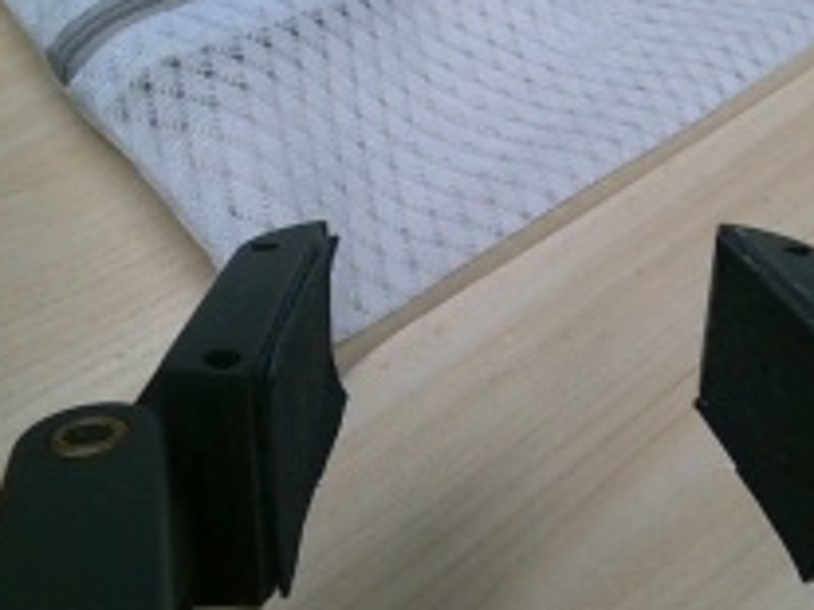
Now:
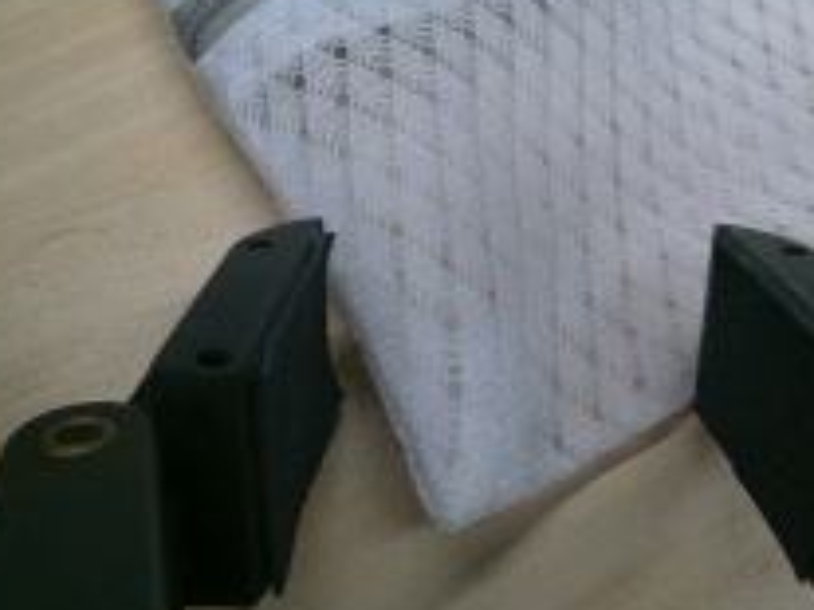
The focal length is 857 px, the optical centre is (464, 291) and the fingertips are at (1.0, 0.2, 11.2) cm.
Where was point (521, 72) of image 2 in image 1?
[307, 68]
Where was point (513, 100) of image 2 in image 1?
[304, 86]
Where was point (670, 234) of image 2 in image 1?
[431, 170]
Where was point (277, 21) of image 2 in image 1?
[126, 48]
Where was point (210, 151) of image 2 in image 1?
[86, 150]
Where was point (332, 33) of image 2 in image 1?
[167, 52]
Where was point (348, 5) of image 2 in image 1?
[177, 33]
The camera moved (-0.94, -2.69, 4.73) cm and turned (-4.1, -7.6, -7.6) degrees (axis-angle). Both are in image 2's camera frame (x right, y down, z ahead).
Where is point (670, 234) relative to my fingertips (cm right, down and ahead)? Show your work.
Same point in image 1: (431, 170)
Lens distortion: small
Without the rotation = (431, 170) rotated by (4.1, 7.6, 7.6) degrees = (566, 110)
Shift in y = 110 - 234 = -124 px
Pixels from centre = 110 - 291 = -181 px
Depth = (focal length × move down - pixels from centre × move ahead) / shift = (857 × (-2.69) - (-181) × 4.73) / (-124) = (-2305.33 - (-856.13)) / (-124) = -1449.2 / (-124) = 11.7 cm
Right of the camera = (x - centre x) × depth / focal length = (670 - 464) × 11.7 / 857 = 2.8 cm
Down from the camera = (y - centre y) × depth / focal length = (234 - 291) × 11.7 / 857 = -0.8 cm
Offset = (right, down, depth) - fingertips = (2.8, -0.8, 11.7) - (1.0, 0.2, 11.2) = (1.8, -1.0, 0.5) cm
Between the fingers? maybe
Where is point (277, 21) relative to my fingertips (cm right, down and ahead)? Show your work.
Same point in image 1: (126, 48)
Lens distortion: small
Without the rotation = (126, 48) rotated by (4.1, 7.6, 7.6) degrees = (283, -43)
Shift in y = -43 - 21 = -64 px
Pixels from centre = -43 - 291 = -334 px
Depth = (focal length × move down - pixels from centre × move ahead) / shift = (857 × (-2.69) - (-334) × 4.73) / (-64) = (-2305.33 - (-1579.82)) / (-64) = -725.51 / (-64) = 11.3 cm
Right of the camera = (x - centre x) × depth / focal length = (277 - 464) × 11.3 / 857 = -2.5 cm
Down from the camera = (y - centre y) × depth / focal length = (21 - 291) × 11.3 / 857 = -3.6 cm
Offset = (right, down, depth) - fingertips = (-2.5, -3.6, 11.3) - (1.0, 0.2, 11.2) = (-3.5, -3.8, 0.1) cm
Between the fingers? no
